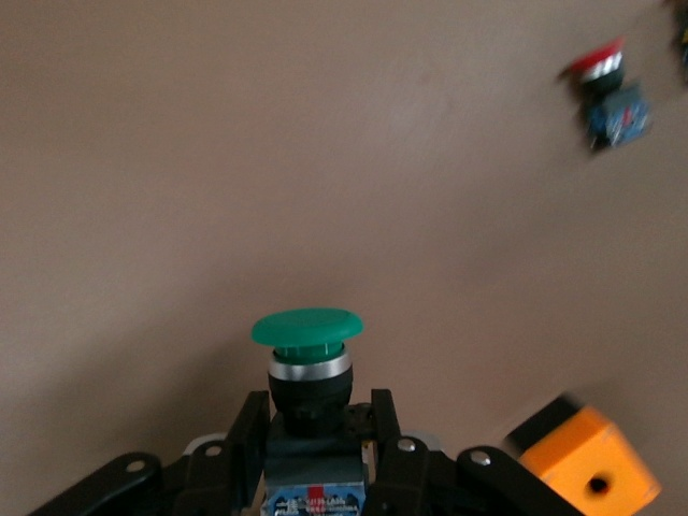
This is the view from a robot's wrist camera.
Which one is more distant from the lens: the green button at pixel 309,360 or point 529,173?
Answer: It's point 529,173.
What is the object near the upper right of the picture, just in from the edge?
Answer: A red-capped push button
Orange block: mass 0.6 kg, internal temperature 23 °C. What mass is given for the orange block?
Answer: 0.6 kg
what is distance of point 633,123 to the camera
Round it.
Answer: Close to 13 inches.
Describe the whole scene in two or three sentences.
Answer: A black gripper at the bottom of the view has a push button with a green mushroom-shaped cap between its jaws. An orange block with a black end and a dark round hole lies at the lower right, and a similar push button with a red cap lies at the upper right. The background is a plain, brownish surface, with part of another object just visible at the top right edge.
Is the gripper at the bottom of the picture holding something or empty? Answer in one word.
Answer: Holding
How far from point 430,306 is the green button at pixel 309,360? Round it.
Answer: Around 10 inches.
